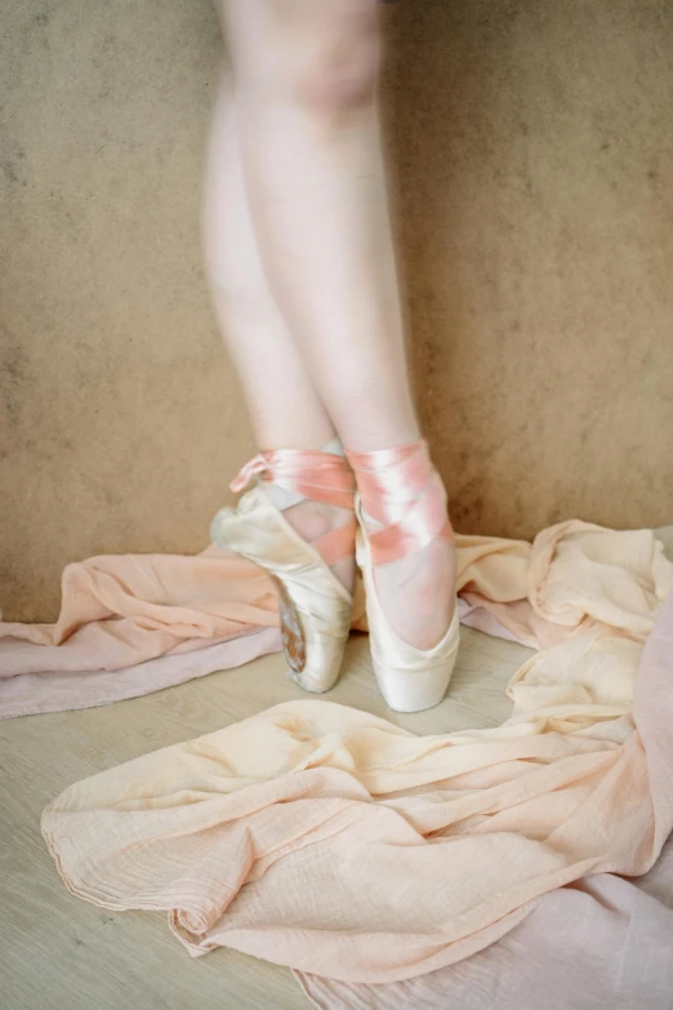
sensor-to-pointe shoe at 399,537 distance:
1.21 m.
longest side of the pointe shoe at 399,537:
0.23 m.
the pointe shoe at 399,537 real width:
0.08 m.
